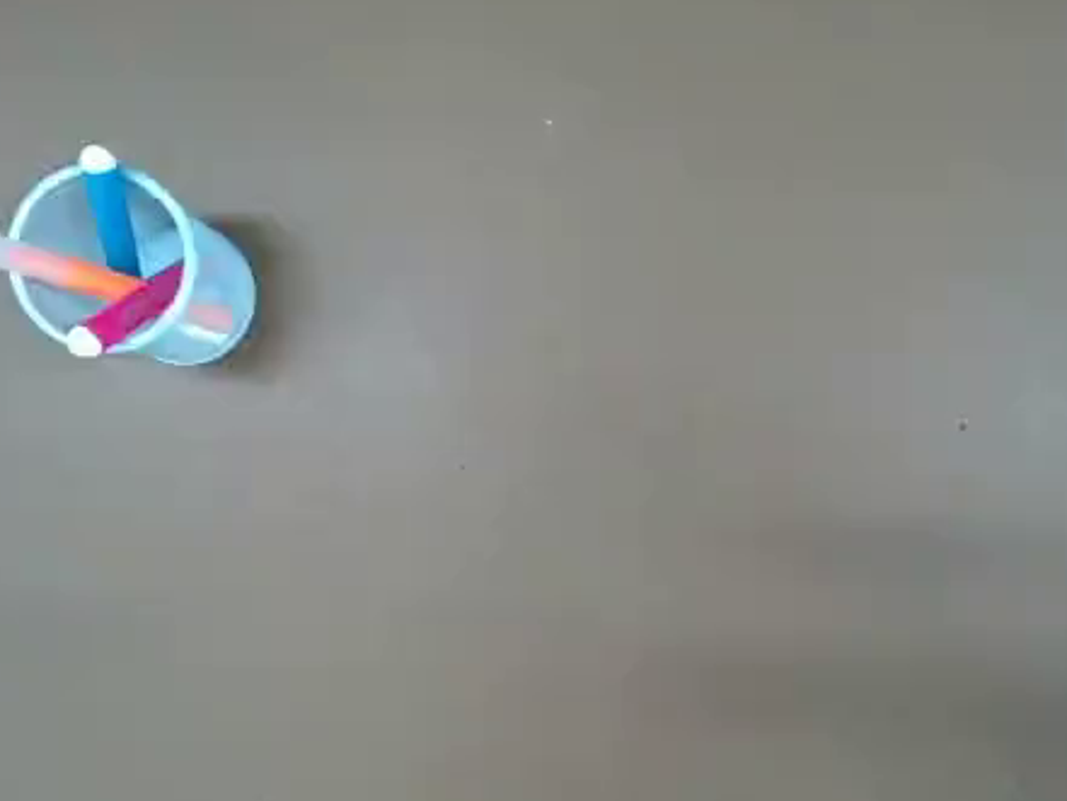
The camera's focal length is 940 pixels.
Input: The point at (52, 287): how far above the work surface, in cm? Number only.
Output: 6.8
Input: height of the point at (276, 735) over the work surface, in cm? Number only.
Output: 0.0
